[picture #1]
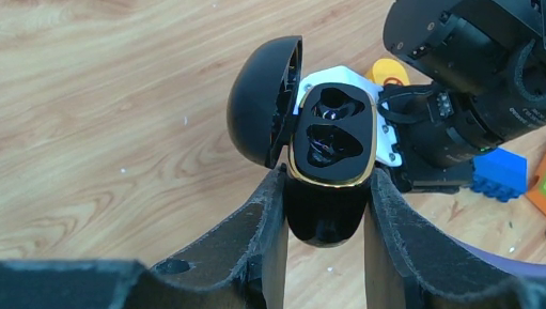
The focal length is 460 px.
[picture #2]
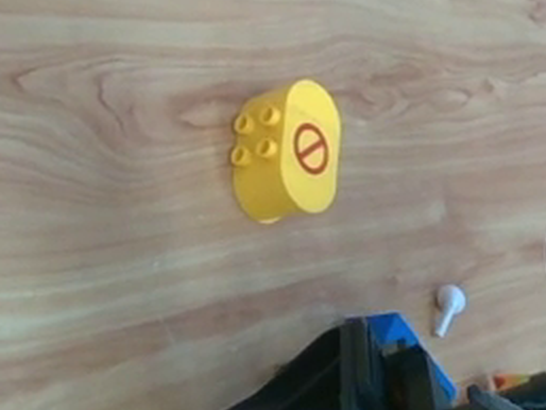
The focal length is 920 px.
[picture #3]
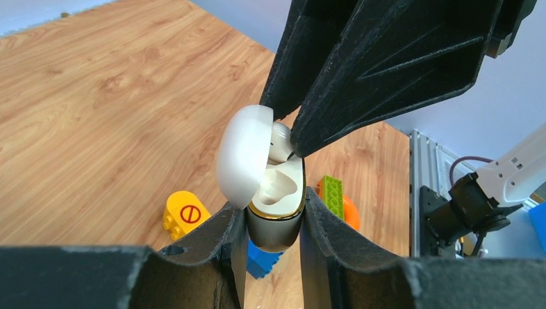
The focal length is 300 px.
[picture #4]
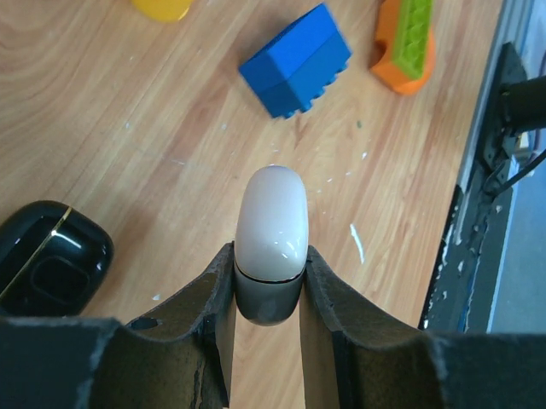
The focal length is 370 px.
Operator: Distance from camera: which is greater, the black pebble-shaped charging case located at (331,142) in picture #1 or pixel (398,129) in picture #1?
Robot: pixel (398,129) in picture #1
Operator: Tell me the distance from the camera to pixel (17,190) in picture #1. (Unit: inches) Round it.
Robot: 14
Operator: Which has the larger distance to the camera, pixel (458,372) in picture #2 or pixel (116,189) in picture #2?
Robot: pixel (458,372) in picture #2
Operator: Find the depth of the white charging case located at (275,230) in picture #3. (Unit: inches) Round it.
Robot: 4
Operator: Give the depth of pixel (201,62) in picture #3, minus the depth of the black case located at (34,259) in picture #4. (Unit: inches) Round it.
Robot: 18
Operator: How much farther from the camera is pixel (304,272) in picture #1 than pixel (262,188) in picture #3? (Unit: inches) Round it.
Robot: 11
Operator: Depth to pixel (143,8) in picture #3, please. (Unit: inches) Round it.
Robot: 25
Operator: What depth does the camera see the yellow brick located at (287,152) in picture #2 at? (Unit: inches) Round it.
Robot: 16
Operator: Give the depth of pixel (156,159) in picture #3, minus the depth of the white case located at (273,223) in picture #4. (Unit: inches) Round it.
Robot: 12
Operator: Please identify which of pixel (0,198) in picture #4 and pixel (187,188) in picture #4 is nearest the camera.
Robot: pixel (0,198) in picture #4
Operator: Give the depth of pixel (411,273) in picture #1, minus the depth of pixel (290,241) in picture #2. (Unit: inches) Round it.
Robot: -15
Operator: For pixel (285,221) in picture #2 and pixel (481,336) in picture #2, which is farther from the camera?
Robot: pixel (481,336) in picture #2
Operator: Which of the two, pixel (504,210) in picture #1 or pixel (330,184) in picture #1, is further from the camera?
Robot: pixel (504,210) in picture #1
